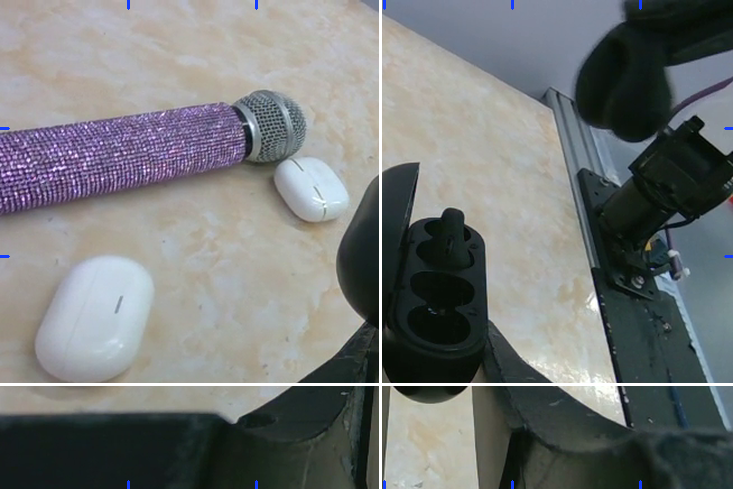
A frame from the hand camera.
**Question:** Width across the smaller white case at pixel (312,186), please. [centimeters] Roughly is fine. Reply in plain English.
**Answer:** Width-wise, the smaller white case at pixel (312,186) comes in at 5 centimetres.

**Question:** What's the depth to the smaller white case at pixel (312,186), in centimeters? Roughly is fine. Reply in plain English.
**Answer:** Measured from the camera, the smaller white case at pixel (312,186) is 34 centimetres away.

